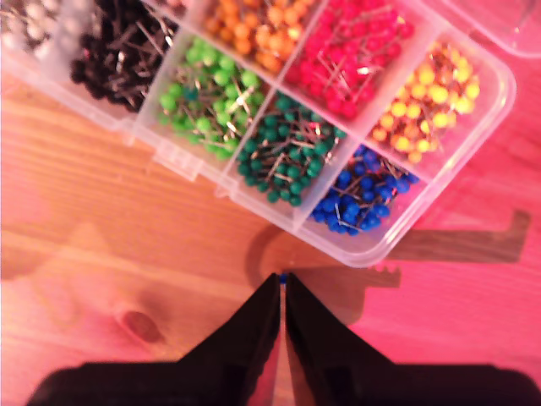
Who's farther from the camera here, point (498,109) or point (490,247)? Point (490,247)
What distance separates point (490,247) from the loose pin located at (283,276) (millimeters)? 69 mm
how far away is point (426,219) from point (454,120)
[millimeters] 35 mm
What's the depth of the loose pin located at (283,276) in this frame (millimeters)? 126 mm
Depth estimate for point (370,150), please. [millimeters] 108 mm
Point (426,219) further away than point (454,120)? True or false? True
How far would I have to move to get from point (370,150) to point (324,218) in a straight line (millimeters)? 24 mm
